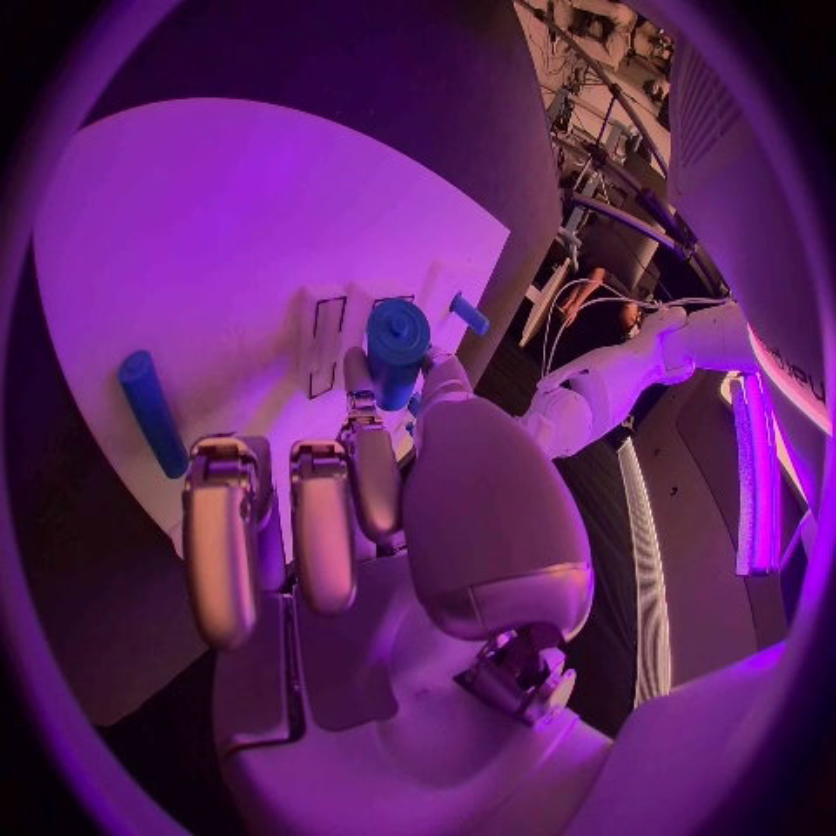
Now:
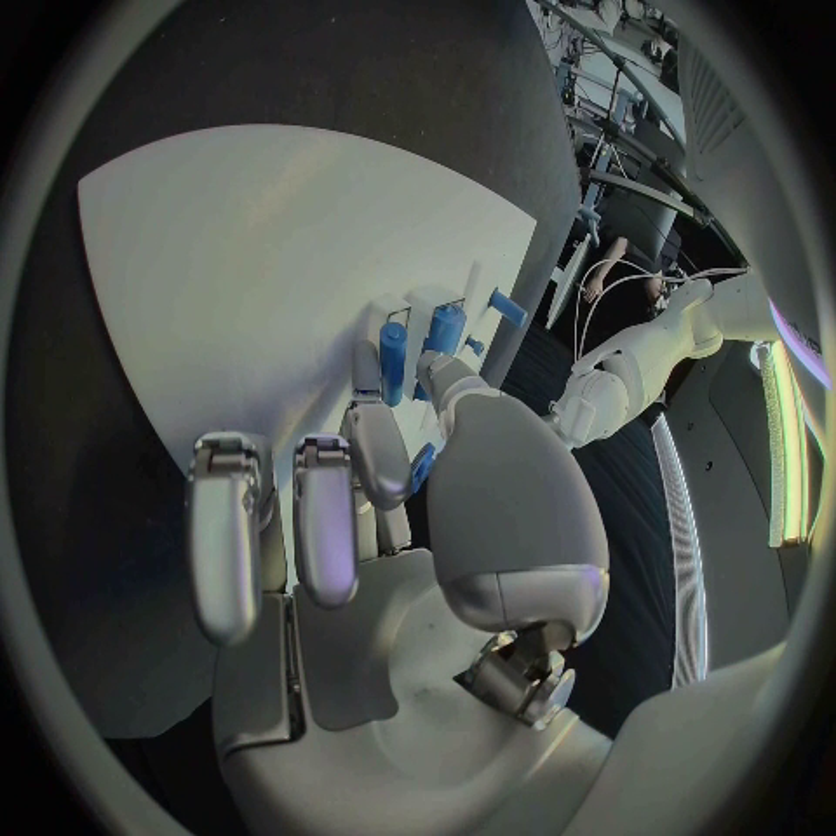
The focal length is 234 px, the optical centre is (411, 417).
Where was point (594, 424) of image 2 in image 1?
[554, 442]
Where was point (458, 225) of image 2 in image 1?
[415, 219]
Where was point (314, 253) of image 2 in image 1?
[238, 232]
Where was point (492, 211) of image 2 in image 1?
[456, 211]
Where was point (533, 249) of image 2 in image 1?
[506, 261]
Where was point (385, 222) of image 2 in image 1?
[323, 204]
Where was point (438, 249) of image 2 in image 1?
[388, 242]
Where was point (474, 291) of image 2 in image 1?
[432, 293]
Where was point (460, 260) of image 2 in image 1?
[416, 257]
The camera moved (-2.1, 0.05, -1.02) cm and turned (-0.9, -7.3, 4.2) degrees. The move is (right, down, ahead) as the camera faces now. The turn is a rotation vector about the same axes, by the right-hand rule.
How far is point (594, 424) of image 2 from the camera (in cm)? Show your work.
Same point in image 1: (554, 442)
Lens distortion: too large to triangulate
Estimated depth ≈ 28.2 cm
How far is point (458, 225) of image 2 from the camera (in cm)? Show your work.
Same point in image 1: (415, 219)
Lens distortion: too large to triangulate
Estimated depth ≈ 13.8 cm
